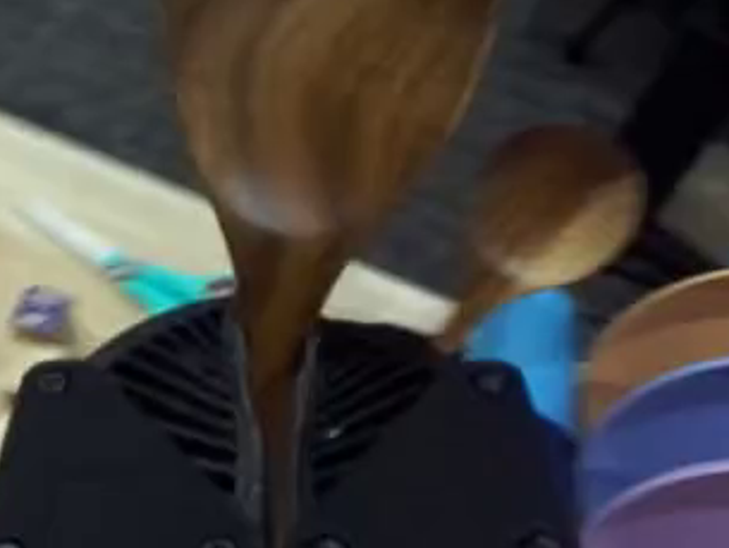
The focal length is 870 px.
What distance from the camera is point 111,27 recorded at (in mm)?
1947

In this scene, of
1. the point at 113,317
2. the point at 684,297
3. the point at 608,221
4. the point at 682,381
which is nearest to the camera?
the point at 608,221

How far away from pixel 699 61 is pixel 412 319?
126.6 centimetres

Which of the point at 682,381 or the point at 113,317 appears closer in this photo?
the point at 682,381

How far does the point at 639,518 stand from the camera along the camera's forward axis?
42.9 cm

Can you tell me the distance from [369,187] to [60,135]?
1713 mm

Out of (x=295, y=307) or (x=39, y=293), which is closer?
(x=295, y=307)

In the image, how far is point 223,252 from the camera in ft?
2.00

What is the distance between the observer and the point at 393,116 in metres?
0.15

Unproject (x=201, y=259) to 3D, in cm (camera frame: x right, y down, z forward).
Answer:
(-11.4, -1.0, 60.1)

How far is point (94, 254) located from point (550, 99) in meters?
1.88

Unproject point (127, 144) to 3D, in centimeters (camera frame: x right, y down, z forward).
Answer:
(-49.0, -26.7, 175.8)

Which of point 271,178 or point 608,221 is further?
point 608,221

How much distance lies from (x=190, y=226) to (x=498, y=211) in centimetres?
26.9

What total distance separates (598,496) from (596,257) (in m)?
0.13

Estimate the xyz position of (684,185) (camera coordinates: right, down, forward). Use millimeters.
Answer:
(740, -209, 2139)

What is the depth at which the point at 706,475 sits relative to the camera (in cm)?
40.0

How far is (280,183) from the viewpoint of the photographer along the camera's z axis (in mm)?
157

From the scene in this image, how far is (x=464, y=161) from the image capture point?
2085 millimetres

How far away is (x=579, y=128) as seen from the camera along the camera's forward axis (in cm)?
40.9

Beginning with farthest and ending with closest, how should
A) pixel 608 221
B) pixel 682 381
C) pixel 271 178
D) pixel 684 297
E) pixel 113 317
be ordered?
1. pixel 113 317
2. pixel 684 297
3. pixel 682 381
4. pixel 608 221
5. pixel 271 178

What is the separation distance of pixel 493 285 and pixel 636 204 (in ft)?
0.24

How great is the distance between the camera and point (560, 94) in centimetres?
230.1
